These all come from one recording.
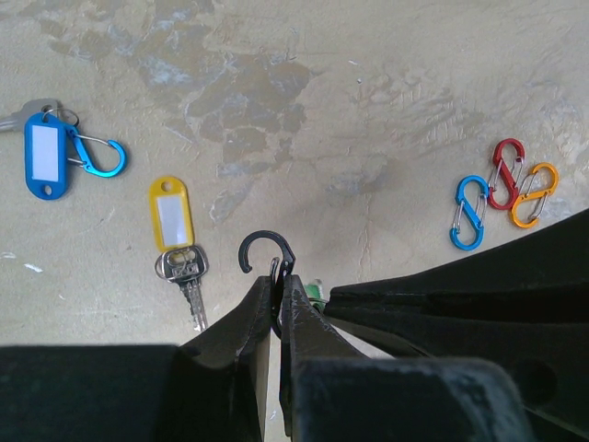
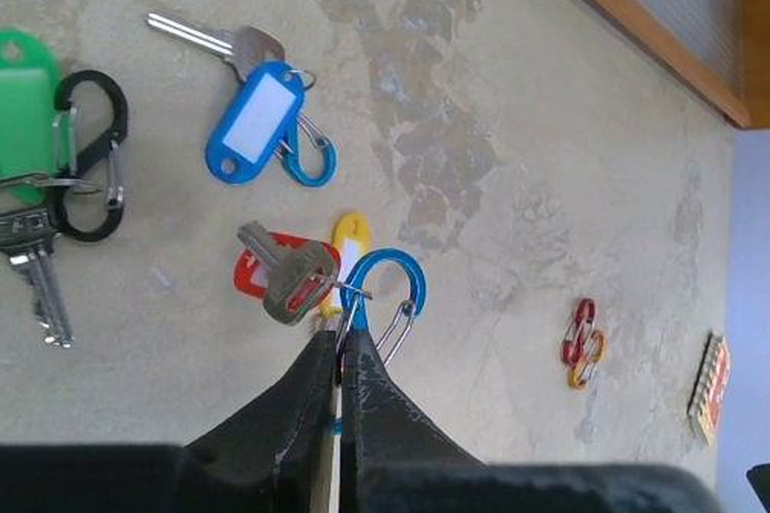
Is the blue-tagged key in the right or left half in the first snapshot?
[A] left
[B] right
[A]

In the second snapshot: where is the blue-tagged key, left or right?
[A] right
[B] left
[B]

